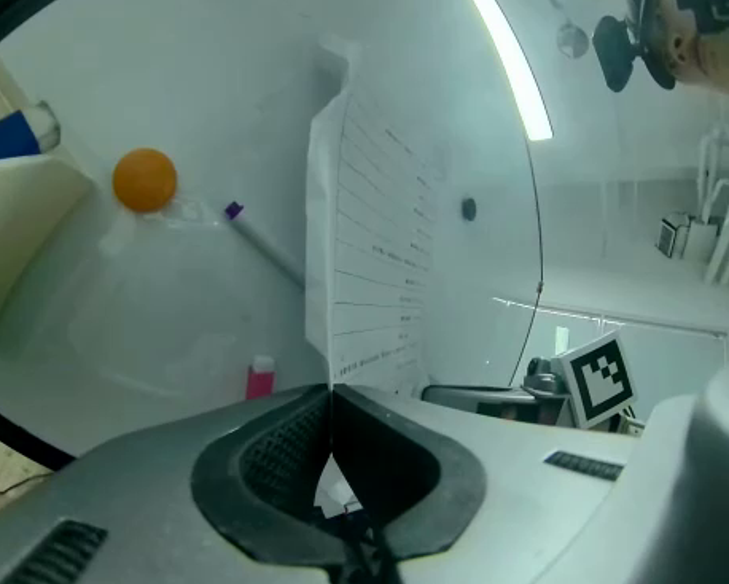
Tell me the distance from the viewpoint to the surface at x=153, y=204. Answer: 0.073 m or so.
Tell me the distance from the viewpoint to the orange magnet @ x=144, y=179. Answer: 0.067 m or so.
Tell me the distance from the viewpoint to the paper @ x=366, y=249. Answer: 0.164 m or so.
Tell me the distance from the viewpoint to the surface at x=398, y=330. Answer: 0.201 m or so.
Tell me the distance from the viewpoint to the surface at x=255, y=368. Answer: 0.121 m or so.
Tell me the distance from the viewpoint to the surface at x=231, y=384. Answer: 0.113 m or so.
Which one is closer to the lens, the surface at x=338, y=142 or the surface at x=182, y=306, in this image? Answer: The surface at x=182, y=306 is nearer the lens.
